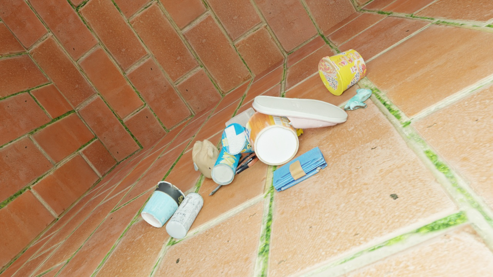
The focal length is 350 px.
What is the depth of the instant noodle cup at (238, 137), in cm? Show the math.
Edges: (222, 145), (250, 145)
Real size parallel to the image plane ≈ 9.1 cm
Size in pixels = 250 - 222 = 28 px
Distance from the camera = focal length × real size / size in pixels = 350 × 9.1 / 28 = 113.8 cm
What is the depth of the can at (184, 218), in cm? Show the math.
Edges: (197, 193), (172, 237)
Real size parallel to the image plane ≈ 14.4 cm
Size in pixels = √((197 - 172)² + (237 - 193)²) = 51 px
Distance from the camera = focal length × real size / size in pixels = 350 × 14.4 / 51 = 98.8 cm
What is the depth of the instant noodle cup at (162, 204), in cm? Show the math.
Edges: (174, 185), (150, 224)
Real size parallel to the image plane ≈ 15.0 cm
Size in pixels = √((174 - 150)² + (224 - 185)²) = 46 px
Distance from the camera = focal length × real size / size in pixels = 350 × 15.0 / 46 = 114.1 cm
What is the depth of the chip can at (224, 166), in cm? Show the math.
Edges: (229, 153), (219, 184)
Real size parallel to the image plane ≈ 10.4 cm
Size in pixels = √((229 - 219)² + (184 - 153)²) = 33 px
Distance from the camera = focal length × real size / size in pixels = 350 × 10.4 / 33 = 110.3 cm
